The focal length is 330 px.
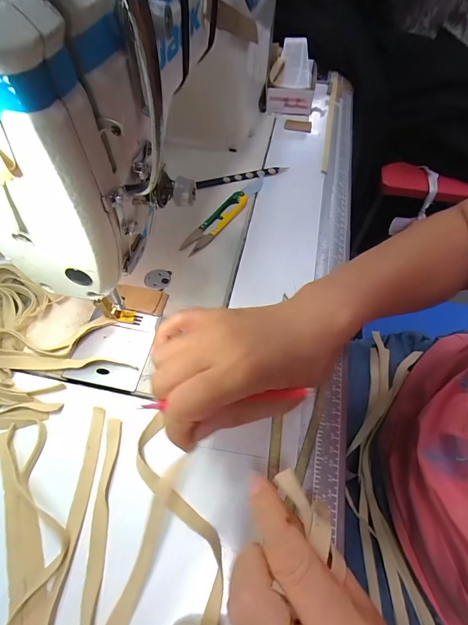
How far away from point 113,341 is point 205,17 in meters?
0.252

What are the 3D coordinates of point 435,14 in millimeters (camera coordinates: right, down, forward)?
(556, -823, 920)

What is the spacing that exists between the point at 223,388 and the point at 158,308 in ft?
0.506

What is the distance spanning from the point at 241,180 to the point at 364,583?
17.72 inches

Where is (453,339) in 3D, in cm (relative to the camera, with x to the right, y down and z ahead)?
(27.3, 3.4, 41.4)

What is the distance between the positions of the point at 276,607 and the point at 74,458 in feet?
0.576

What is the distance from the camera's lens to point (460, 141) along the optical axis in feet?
2.718

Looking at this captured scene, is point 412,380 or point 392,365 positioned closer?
point 412,380

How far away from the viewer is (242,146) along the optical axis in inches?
17.66

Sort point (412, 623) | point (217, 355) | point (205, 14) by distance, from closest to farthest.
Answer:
point (217, 355)
point (205, 14)
point (412, 623)

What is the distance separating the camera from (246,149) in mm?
457

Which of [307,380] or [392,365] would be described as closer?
[307,380]

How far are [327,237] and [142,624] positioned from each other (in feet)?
1.159

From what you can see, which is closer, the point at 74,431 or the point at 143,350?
the point at 74,431

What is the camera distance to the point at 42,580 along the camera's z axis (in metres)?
0.202

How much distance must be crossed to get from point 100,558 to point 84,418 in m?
0.093

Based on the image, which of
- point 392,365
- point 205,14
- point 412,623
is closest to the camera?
point 205,14

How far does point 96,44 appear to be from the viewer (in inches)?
5.42

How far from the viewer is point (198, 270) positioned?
0.335 meters

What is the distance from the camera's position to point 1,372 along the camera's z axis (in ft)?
0.872

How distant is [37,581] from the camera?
20.2cm

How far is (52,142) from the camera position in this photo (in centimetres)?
13.4

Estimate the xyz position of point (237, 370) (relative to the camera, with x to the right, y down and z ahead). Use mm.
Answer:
(2, 31, 179)
